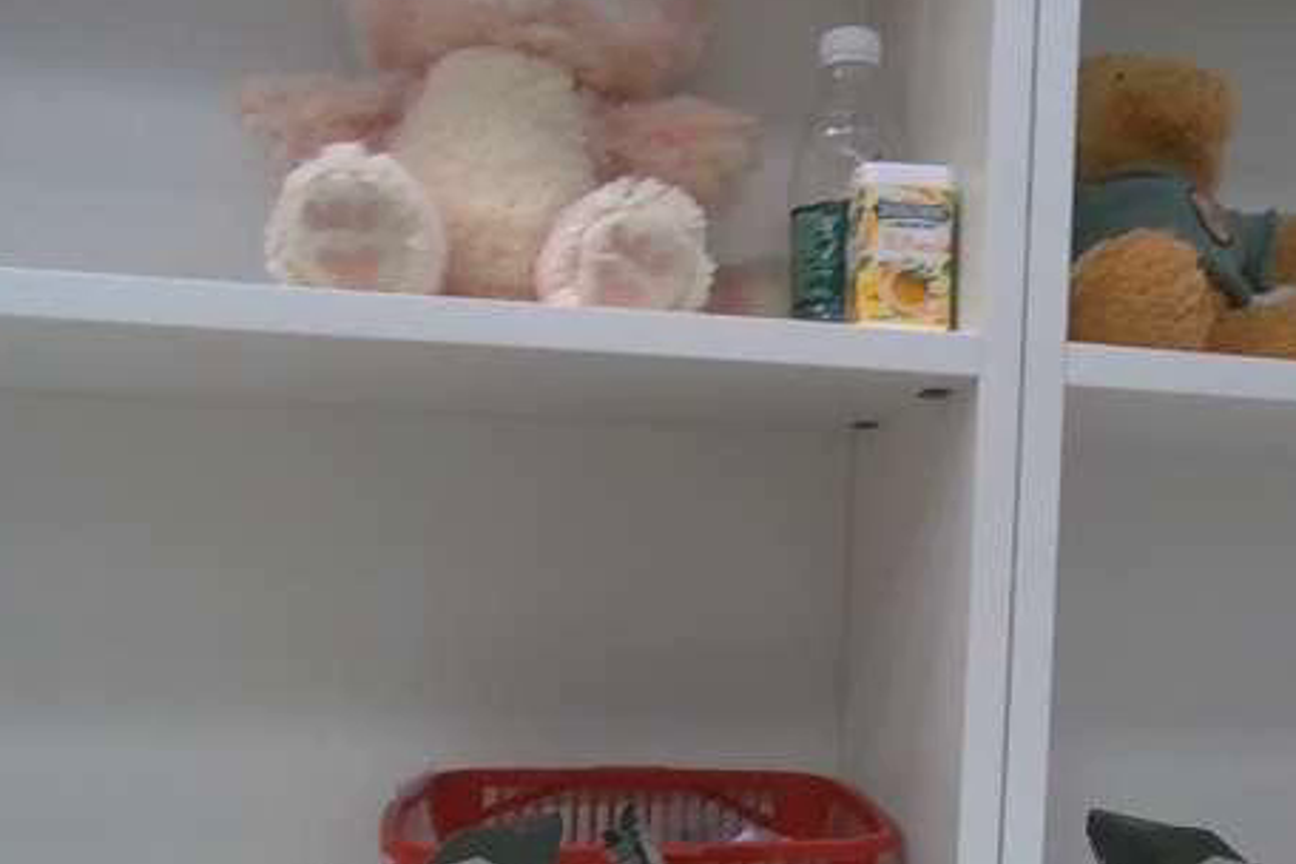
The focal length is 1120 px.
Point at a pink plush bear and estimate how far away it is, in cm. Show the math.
Pixel: (518, 157)
Edges: (306, 78), (717, 106)
Span in pixels = √((717 − 306)² + (106 − 78)²) = 412 px
True span ≈ 19.9 cm
Depth = focal length × true span ÷ span in pixels = 1120 × 19.9 ÷ 412 = 54.1 cm
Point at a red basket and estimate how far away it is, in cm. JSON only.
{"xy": [689, 811], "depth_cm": 68.0}
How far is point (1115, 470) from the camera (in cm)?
72.7
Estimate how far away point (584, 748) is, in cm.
67.6
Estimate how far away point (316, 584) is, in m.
0.65
